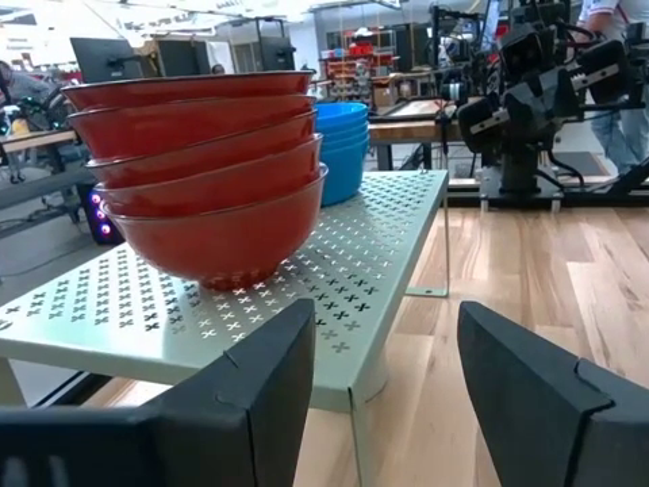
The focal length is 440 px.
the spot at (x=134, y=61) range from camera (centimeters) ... 430.8
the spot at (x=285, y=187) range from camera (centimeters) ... 20.5
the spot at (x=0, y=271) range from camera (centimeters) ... 316.2
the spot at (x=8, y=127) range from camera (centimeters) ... 322.7
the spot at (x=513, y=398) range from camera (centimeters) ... 7.6
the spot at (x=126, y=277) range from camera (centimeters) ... 27.6
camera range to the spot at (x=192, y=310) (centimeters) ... 22.7
